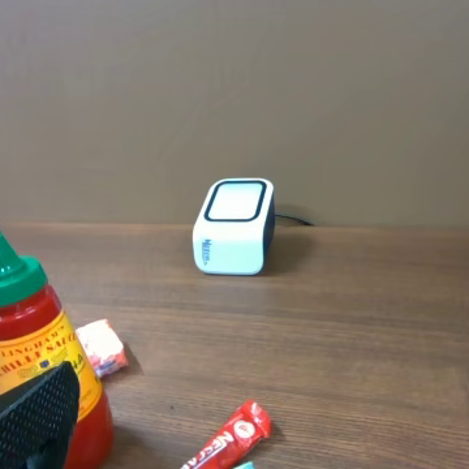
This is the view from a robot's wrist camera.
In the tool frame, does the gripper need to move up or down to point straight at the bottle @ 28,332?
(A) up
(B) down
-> B
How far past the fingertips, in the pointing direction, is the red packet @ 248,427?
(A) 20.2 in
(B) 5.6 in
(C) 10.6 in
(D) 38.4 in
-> B
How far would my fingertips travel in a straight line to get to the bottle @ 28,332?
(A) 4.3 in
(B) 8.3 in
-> B
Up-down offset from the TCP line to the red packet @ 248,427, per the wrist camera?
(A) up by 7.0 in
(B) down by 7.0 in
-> B
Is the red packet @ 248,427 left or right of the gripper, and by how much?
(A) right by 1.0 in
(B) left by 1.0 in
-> B
